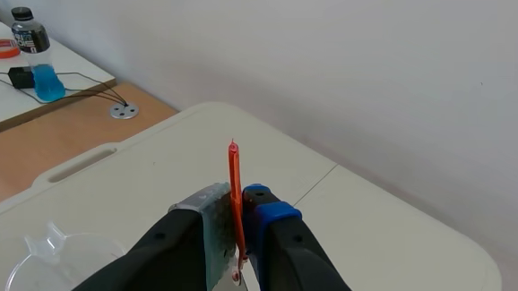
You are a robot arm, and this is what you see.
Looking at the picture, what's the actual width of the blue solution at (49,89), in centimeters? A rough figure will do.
About 6 cm.
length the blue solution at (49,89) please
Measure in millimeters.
About 92 mm.
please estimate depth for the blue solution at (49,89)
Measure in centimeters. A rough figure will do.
About 92 cm.
